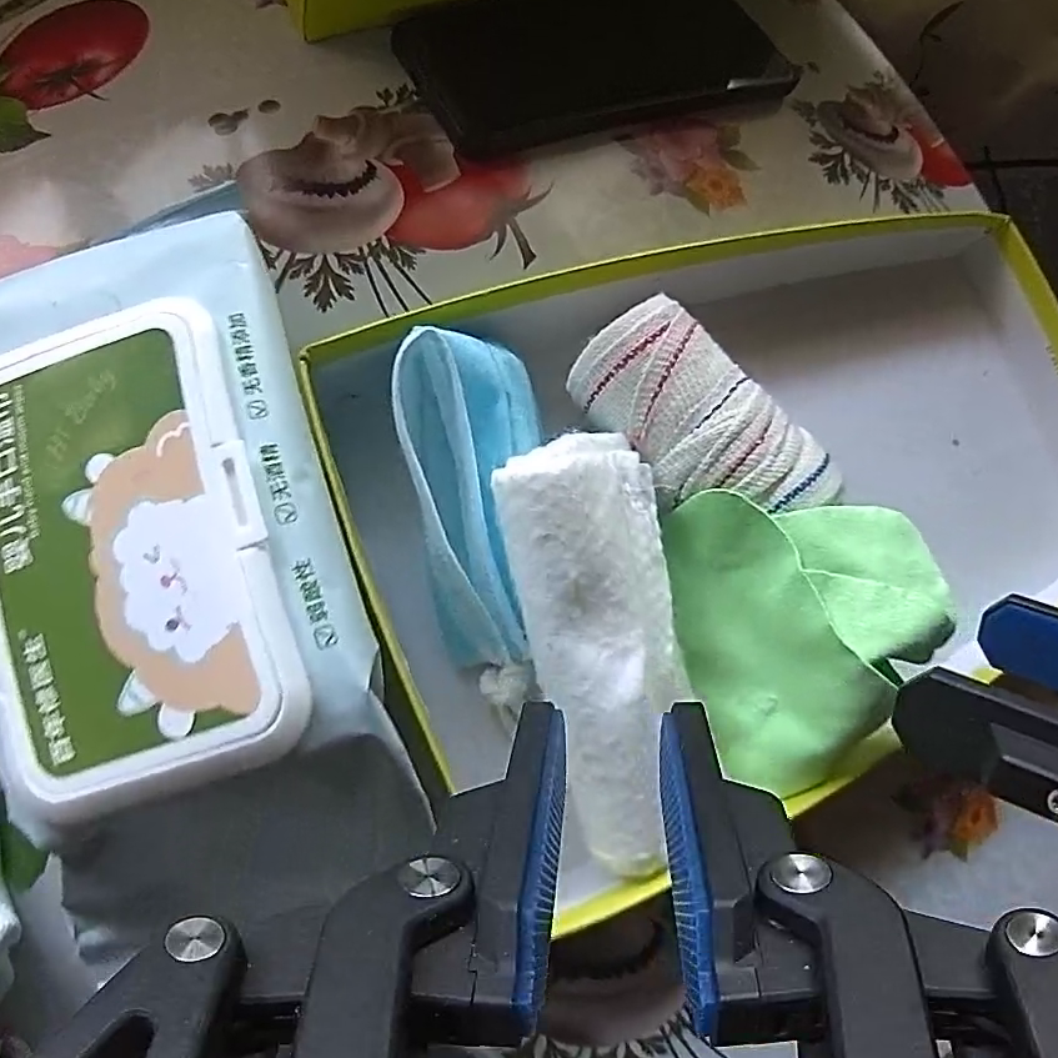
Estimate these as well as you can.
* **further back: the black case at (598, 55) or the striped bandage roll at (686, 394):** black case
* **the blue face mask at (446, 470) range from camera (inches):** 7
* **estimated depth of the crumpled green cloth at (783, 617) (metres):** 0.19
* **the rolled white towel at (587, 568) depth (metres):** 0.17
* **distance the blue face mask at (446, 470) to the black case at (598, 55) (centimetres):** 19
